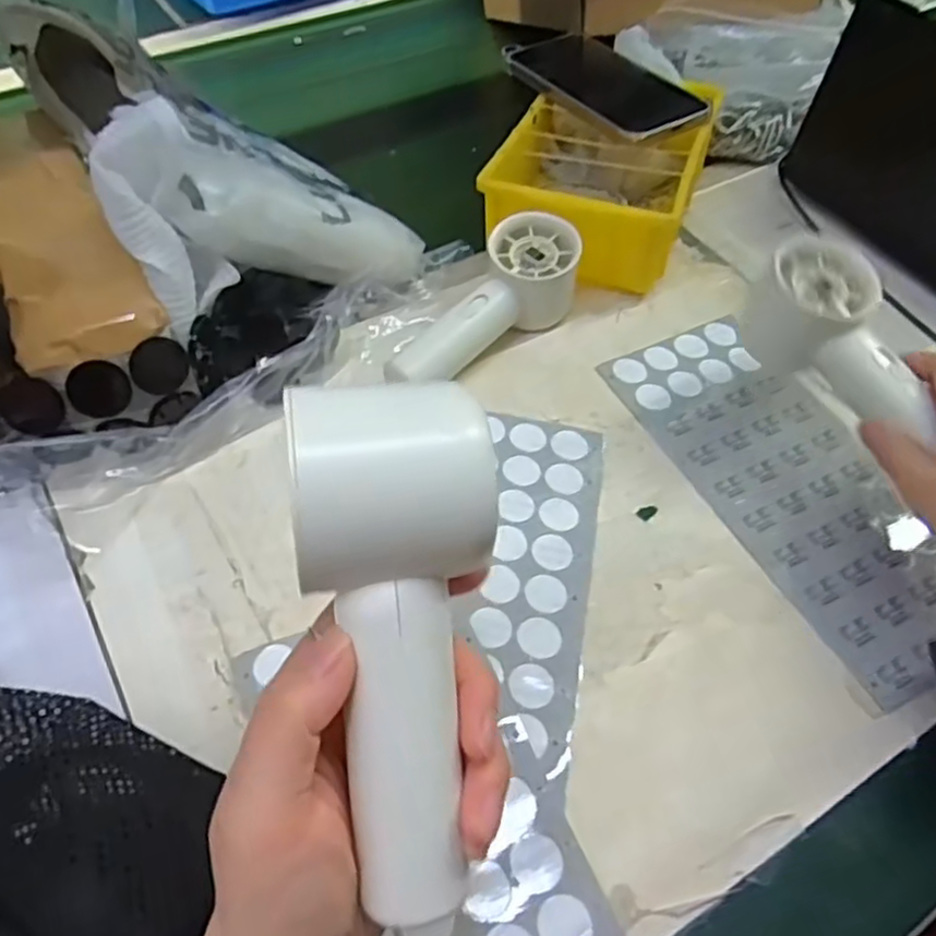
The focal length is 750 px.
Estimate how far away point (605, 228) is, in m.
0.52
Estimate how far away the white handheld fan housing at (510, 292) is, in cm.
46.6
